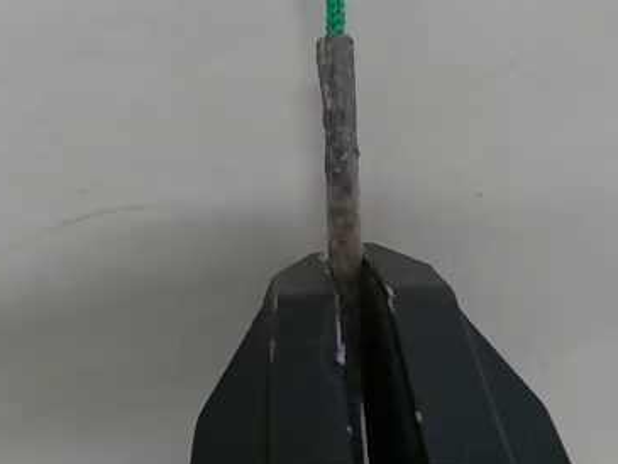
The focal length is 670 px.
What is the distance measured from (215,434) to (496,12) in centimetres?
8.6

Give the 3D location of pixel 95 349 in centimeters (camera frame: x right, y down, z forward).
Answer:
(-3.0, 1.7, 9.3)

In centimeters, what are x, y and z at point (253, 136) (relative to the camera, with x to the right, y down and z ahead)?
(-0.9, -1.5, 10.2)

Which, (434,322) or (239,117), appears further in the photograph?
(239,117)

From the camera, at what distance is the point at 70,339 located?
93 millimetres

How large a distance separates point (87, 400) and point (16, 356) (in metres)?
0.01

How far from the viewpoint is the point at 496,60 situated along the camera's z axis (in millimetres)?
113

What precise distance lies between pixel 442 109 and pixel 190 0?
4.4 centimetres

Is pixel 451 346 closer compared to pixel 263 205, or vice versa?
pixel 451 346

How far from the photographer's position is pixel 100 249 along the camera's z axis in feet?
0.31

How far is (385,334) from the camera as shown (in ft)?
0.25

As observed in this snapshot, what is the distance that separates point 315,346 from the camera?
71 mm

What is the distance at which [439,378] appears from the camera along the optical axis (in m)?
0.07

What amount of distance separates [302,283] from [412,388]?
0.077 ft

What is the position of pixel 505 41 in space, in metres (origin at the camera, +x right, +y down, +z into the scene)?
(0.033, -0.032, 0.114)

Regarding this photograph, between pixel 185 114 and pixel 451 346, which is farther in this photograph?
pixel 185 114

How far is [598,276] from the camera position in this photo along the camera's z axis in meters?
0.11

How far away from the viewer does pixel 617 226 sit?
0.11m

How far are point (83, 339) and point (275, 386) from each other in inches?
1.53

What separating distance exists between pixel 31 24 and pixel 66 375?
0.05 meters

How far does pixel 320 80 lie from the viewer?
101 millimetres
